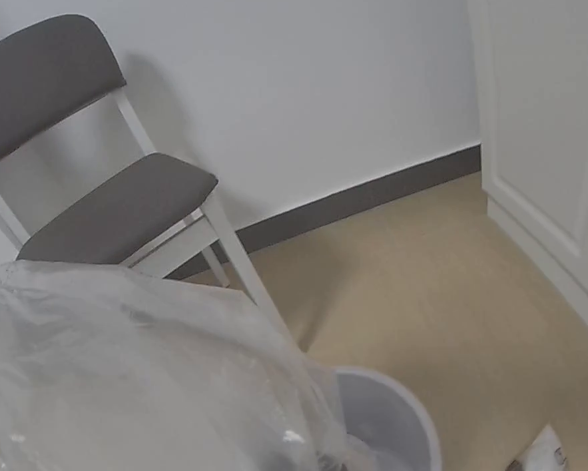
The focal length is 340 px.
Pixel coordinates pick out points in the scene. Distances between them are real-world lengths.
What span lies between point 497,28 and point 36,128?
0.887 metres

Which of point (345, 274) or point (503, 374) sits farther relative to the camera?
point (345, 274)

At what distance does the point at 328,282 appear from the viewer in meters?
0.864

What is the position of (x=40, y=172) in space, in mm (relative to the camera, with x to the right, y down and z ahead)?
(-703, -193, 828)

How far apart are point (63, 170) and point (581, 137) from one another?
1.143 m

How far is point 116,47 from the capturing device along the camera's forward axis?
0.715 m

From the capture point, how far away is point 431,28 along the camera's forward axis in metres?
0.772

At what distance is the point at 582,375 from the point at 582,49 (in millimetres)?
516

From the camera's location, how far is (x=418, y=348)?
628 mm

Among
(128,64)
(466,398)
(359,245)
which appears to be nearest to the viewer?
(466,398)

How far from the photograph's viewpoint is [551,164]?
0.511 metres

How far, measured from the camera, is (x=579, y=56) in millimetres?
360

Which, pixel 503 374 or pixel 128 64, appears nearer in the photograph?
pixel 503 374

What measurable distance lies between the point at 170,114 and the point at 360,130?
49.1cm

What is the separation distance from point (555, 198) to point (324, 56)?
596 millimetres

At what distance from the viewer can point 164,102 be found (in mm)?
803

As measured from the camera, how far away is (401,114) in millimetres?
892

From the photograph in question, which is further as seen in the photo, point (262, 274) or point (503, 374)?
point (262, 274)

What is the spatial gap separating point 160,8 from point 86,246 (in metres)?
0.586

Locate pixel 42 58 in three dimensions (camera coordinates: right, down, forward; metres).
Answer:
(-0.492, -0.363, 0.555)

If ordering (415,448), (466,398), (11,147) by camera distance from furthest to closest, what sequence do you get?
(11,147) → (466,398) → (415,448)

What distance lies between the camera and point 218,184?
3.103ft

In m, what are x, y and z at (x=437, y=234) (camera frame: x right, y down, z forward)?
(0.373, -0.007, 0.861)
